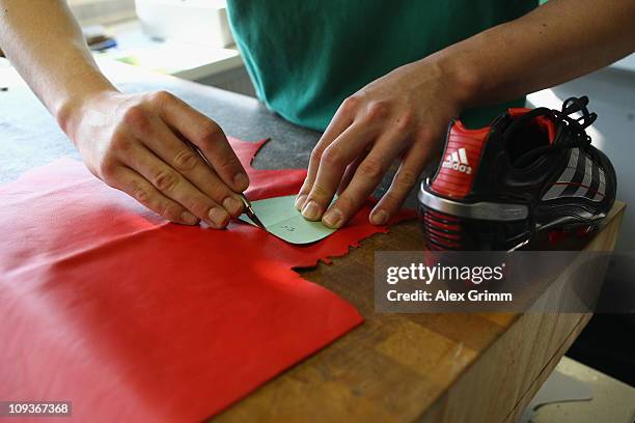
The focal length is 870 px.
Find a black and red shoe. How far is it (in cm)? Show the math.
Pixel: (516, 179)
Edges: (420, 215), (601, 152)
Span in the image = sqrt((601 - 420)^2 + (215 - 152)^2) = 192 px
Physical span ≈ 17.6 cm
Depth = focal length * physical span / span in the image = 870 * 17.6 / 192 = 79.8 cm
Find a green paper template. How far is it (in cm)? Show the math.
Pixel: (286, 221)
Edges: (251, 205), (326, 236)
Span in the image = sqrt((326 - 251)^2 + (236 - 205)^2) = 81 px
Physical span ≈ 8.7 cm
Depth = focal length * physical span / span in the image = 870 * 8.7 / 81 = 93.4 cm
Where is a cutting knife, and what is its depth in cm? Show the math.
Pixel: (241, 195)
Edges: (186, 139), (266, 229)
Span in the image = sqrt((266 - 186)^2 + (229 - 139)^2) = 120 px
Physical span ≈ 13.0 cm
Depth = focal length * physical span / span in the image = 870 * 13.0 / 120 = 94.2 cm
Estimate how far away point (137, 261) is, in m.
0.865
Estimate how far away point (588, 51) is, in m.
0.960
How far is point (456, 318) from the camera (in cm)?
78.9
